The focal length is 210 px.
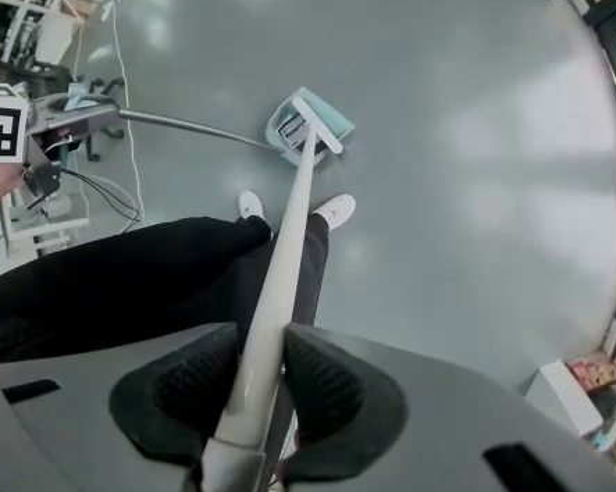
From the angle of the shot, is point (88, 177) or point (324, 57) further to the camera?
point (88, 177)

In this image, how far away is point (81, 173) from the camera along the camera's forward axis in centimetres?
114.8

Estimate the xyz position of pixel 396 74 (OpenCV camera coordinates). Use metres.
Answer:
(0.392, -0.657, 0.675)

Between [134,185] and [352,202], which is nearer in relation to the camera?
[352,202]

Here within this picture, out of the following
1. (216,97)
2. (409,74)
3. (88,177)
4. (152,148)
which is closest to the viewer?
(409,74)

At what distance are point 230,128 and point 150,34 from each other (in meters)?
1.06

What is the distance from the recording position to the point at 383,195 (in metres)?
0.83

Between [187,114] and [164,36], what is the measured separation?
2.126 ft

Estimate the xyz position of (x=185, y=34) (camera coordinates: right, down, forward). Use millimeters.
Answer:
(-637, -1222, 707)

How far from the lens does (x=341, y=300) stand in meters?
0.99

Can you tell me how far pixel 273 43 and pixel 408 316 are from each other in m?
1.38

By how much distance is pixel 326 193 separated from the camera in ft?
2.84

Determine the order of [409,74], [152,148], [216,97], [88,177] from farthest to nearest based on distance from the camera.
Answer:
[88,177]
[152,148]
[216,97]
[409,74]

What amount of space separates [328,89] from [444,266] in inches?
34.17

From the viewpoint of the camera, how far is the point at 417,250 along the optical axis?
0.86 metres

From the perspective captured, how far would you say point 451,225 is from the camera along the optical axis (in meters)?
0.81

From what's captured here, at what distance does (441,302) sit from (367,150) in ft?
2.37

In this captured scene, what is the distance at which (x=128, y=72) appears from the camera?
819 mm

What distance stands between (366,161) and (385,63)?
42.4 cm

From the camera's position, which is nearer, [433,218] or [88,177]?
[433,218]

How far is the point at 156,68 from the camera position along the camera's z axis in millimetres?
793

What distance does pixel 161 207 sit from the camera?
3.428ft

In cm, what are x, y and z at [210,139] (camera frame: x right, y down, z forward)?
(-46.8, -52.9, 87.9)
